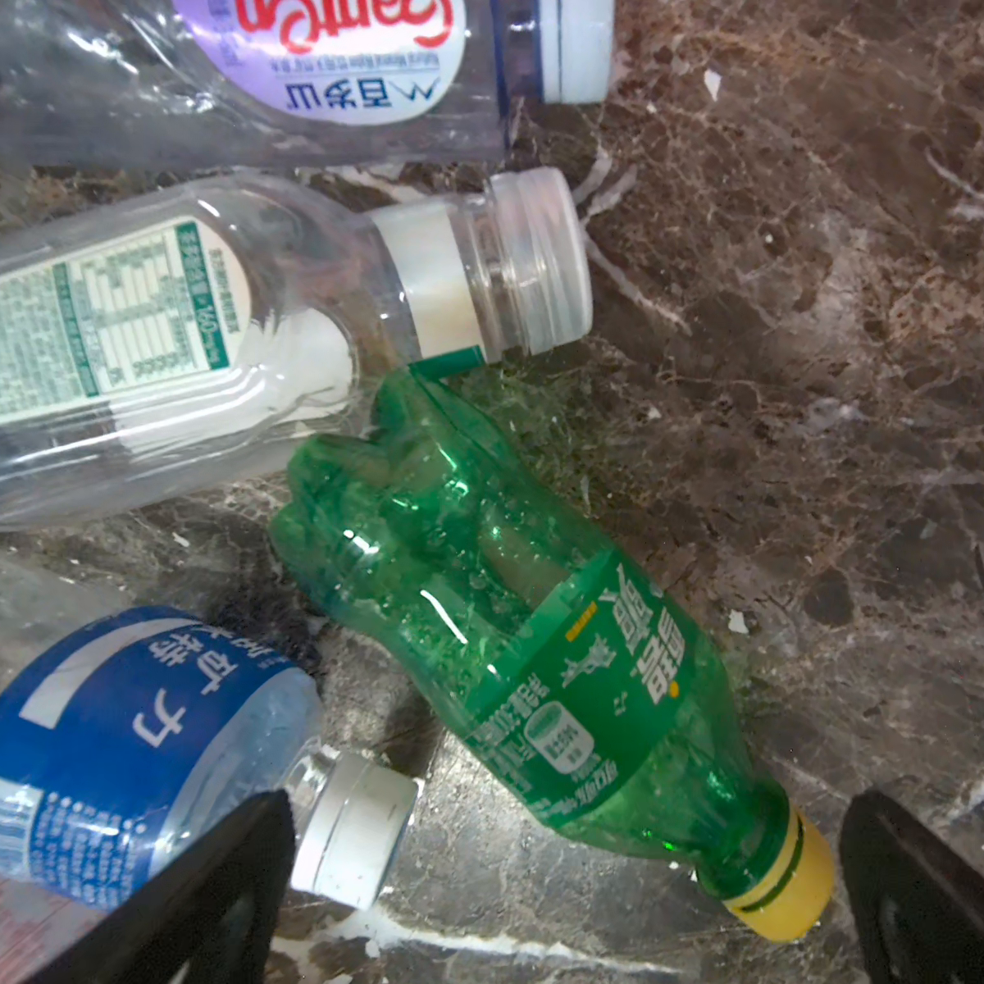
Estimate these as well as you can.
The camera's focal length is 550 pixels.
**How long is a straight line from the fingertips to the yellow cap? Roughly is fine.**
3 inches.

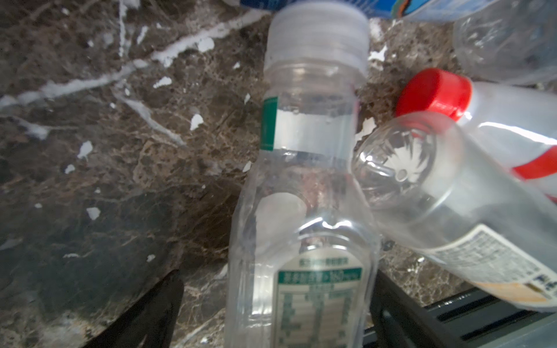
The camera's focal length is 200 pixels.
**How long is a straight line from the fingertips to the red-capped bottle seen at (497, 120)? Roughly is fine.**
5 inches.

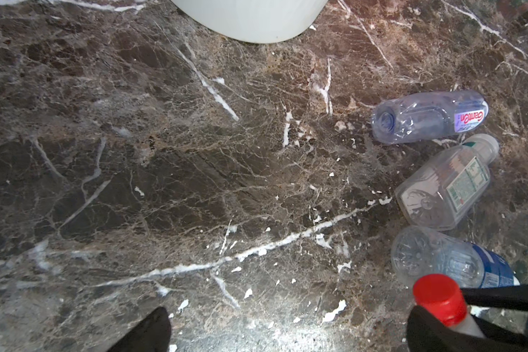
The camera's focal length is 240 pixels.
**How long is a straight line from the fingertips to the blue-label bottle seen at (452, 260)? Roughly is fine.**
9 inches.

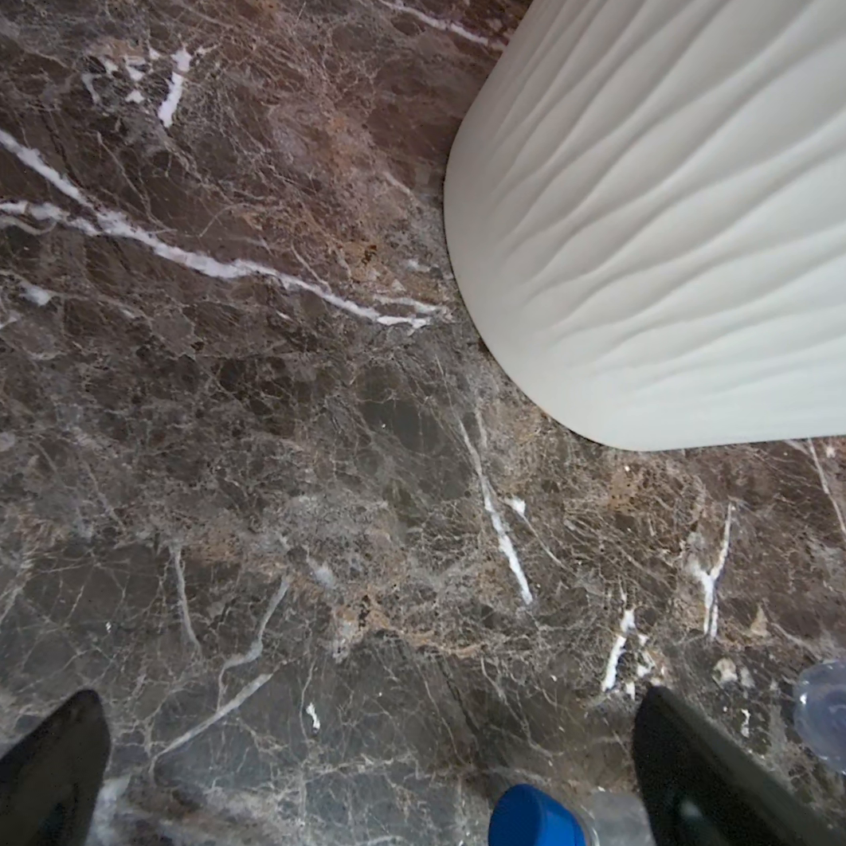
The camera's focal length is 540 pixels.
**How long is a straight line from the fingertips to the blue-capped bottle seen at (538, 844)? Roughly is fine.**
6 inches.

